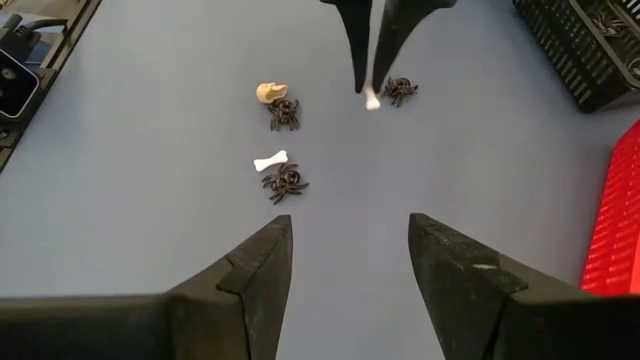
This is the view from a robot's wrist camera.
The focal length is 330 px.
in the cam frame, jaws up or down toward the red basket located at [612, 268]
Down, as the camera sees it.
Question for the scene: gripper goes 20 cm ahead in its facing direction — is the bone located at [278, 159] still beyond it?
no
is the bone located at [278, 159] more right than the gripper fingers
no
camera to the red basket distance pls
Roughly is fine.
Around 18 cm.
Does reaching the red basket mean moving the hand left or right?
Going by the photo, right.
